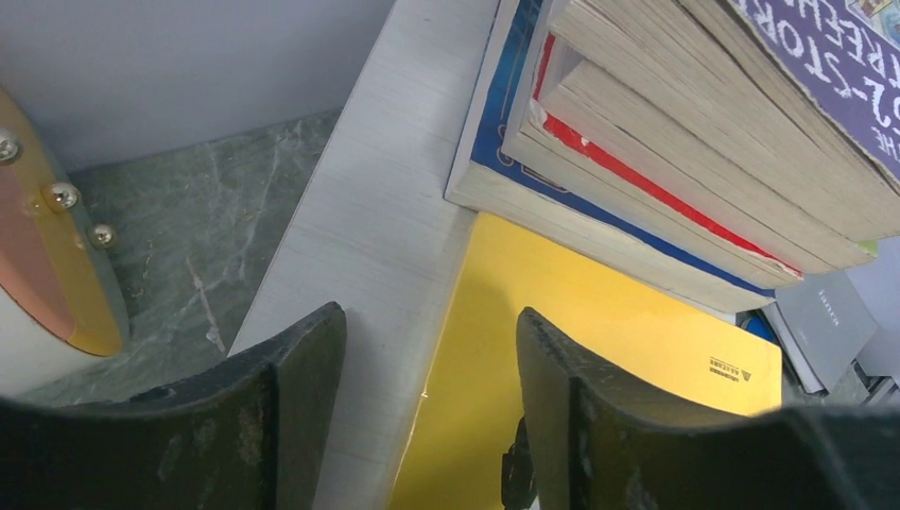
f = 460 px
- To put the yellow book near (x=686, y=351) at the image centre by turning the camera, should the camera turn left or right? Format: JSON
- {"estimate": "right"}
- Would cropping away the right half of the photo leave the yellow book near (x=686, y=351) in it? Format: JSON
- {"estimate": "no"}
